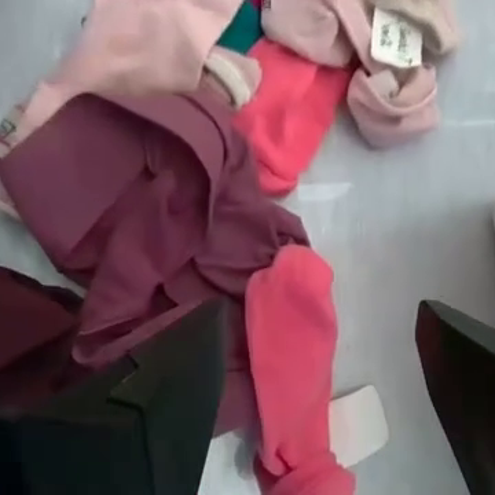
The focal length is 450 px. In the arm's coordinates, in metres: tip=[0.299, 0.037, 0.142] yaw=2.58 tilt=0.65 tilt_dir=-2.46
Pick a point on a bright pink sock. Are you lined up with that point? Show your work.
Bright pink sock: at (293, 344)
Going straight down, the gripper lands at: (260, 338)
Gap right in the image ≈ 0.015 m
Gap up in the image ≈ -0.003 m
Image right, in the arm's axes = (cos(yaw), sin(yaw)) = (cos(2.58), sin(2.58)) = (-0.846, 0.533)
Image up, in the arm's axes = (-sin(yaw), cos(yaw)) = (-0.533, -0.846)
Move = gap right × image right + gap up × image up = 0.015 × (-0.846, 0.533) + (-0.003) × (-0.533, -0.846) = (-0.011, 0.011) m
New position = tip + move = (0.299, 0.037) + (-0.011, 0.011) = (0.288, 0.048) m
Distance to move = √((-0.011)² + 0.011²) = 0.016 m
Lined up (within 0.02 m)? 0.016 < 0.02, so yes
